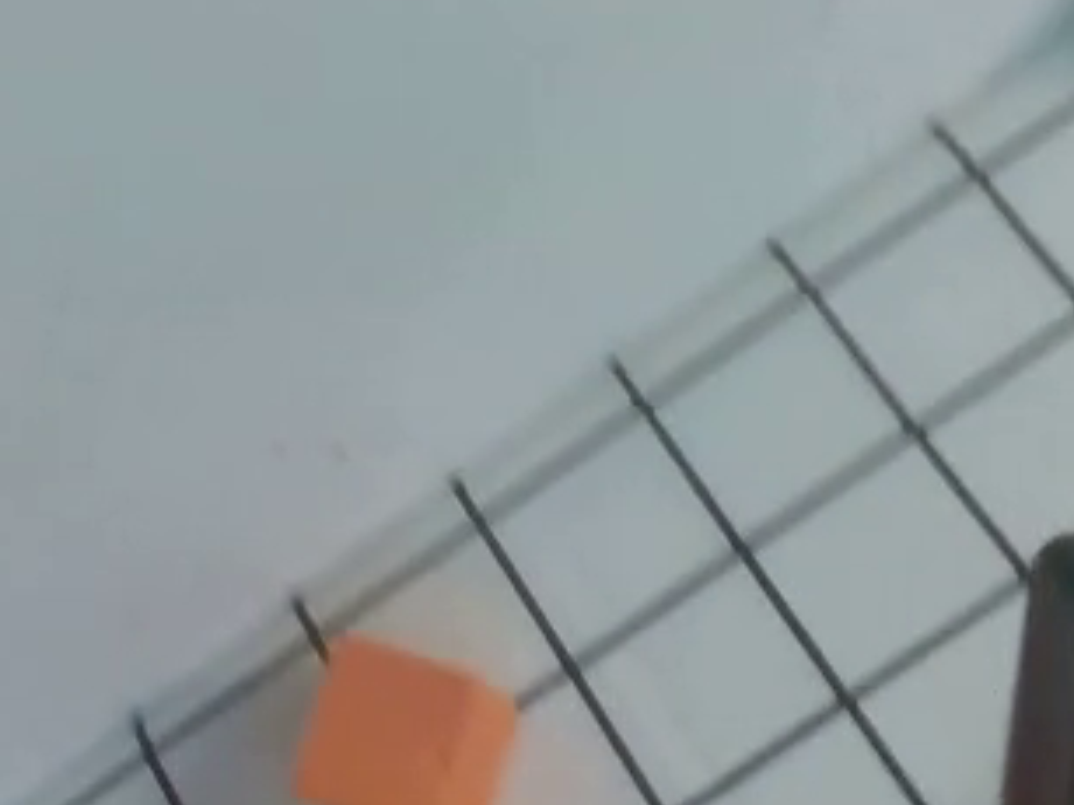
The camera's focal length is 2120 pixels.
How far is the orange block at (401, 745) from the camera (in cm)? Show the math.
True size: about 4.5 cm
Edge pixels: (314, 716), (500, 778)
Size in the image = sqrt((500 - 314)^2 + (778 - 716)^2) = 196 px
Depth = focal length * true size / size in the image = 2120 * 4.5 / 196 = 48.7 cm
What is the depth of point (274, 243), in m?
0.419
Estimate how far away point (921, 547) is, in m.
0.506
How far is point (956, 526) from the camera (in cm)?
50.6
